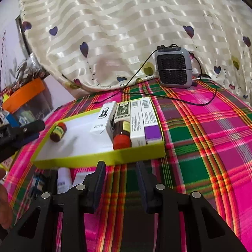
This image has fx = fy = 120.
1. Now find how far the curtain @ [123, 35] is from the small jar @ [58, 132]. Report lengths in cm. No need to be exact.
44
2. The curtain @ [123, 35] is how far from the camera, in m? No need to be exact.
0.38
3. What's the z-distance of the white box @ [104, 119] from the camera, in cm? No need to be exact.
21
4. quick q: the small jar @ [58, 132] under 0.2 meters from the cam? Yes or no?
no
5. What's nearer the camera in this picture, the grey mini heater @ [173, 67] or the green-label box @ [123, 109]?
green-label box
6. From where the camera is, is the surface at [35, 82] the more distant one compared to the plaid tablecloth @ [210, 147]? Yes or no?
yes
